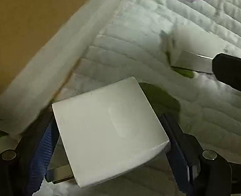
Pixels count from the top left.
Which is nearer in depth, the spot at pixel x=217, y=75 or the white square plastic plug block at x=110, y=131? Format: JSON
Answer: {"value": "white square plastic plug block at x=110, y=131"}
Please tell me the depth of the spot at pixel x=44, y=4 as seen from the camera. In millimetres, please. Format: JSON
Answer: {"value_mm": 74}
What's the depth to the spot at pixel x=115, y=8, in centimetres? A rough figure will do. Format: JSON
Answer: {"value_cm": 17}
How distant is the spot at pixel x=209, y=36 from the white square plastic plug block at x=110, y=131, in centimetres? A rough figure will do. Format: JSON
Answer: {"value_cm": 13}
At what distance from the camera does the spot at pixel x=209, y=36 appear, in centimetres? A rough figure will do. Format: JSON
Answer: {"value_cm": 16}
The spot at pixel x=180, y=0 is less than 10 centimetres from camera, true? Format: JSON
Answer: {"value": false}
